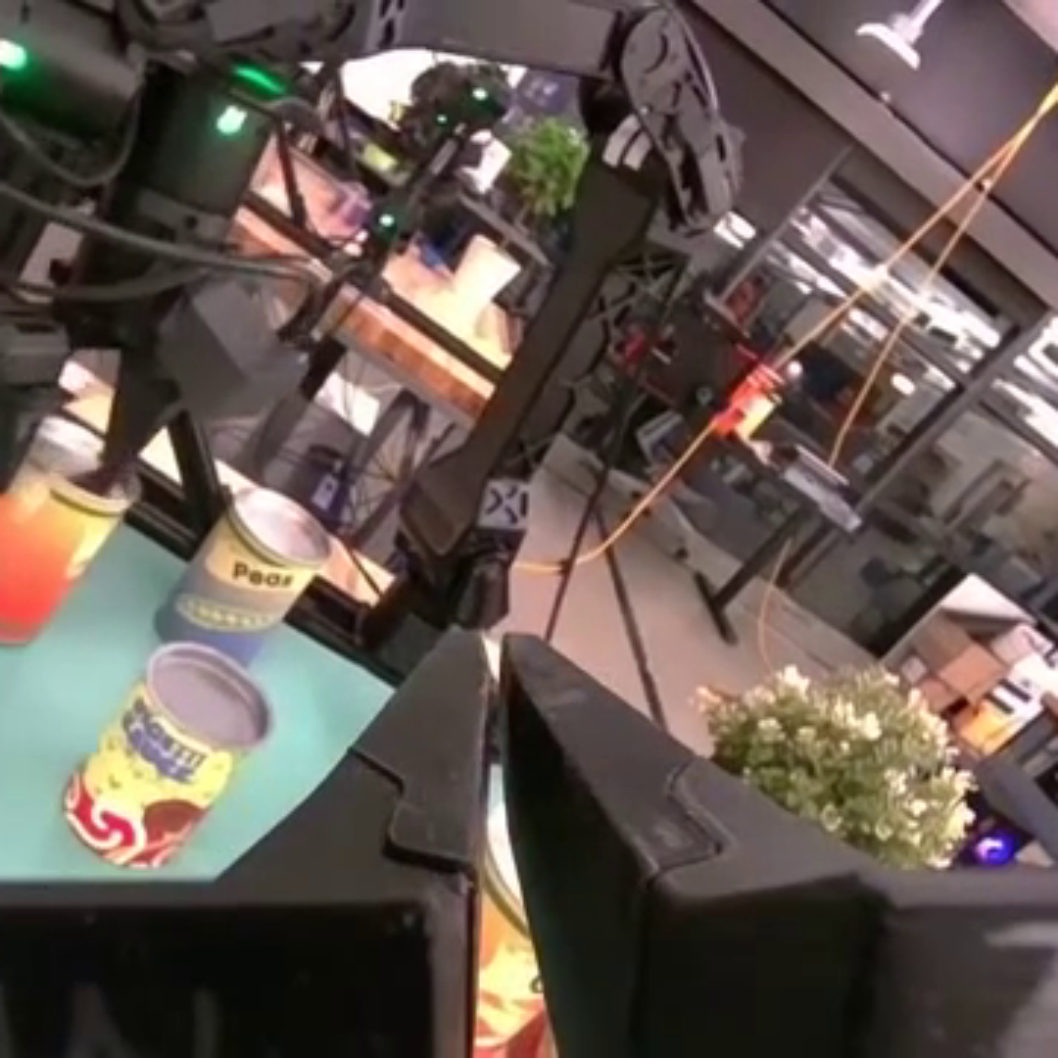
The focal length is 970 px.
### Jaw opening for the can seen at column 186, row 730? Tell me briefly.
Something like 55 mm.

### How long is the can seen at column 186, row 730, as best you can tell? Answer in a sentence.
I'd put the can seen at column 186, row 730 at 100 mm.

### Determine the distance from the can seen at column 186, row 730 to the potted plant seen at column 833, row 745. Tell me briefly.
Just about 363 mm.

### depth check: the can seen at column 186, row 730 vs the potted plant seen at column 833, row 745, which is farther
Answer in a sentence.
That would be the potted plant.

